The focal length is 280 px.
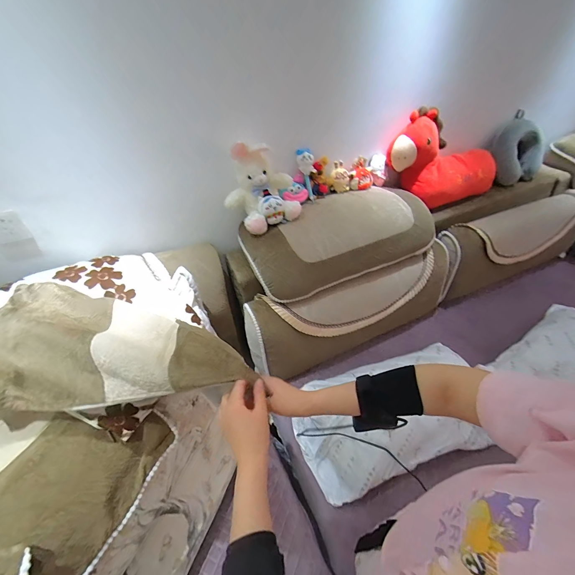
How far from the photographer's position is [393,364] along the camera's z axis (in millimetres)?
1013

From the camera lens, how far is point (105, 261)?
812 mm

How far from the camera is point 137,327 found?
567 millimetres

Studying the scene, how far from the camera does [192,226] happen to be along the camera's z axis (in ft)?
3.614

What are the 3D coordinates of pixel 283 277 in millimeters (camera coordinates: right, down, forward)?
(-12, -34, 927)

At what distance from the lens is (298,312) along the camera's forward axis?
99.6cm

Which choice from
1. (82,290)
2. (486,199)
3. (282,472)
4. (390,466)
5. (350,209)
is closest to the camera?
(82,290)

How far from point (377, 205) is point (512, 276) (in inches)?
36.81

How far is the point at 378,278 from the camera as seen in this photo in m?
1.084

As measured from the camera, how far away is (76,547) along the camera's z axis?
473 mm

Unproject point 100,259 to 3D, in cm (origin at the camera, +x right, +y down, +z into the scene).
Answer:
(-54.3, -8.2, 82.0)

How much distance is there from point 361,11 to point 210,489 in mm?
1294

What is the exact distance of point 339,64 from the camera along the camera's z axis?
39.38 inches

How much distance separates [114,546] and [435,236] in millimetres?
1357

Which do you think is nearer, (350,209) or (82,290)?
(82,290)

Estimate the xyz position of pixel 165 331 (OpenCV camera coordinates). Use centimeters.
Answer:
(-24.0, 8.6, 55.5)

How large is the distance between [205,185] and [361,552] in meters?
1.081

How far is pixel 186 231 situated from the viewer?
3.656 ft

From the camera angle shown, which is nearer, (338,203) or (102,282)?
(102,282)

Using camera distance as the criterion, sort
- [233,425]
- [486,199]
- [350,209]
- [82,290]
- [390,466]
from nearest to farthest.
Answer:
[233,425], [82,290], [390,466], [350,209], [486,199]

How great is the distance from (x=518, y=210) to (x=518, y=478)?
1.561 meters

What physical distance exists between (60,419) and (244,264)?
2.191 feet
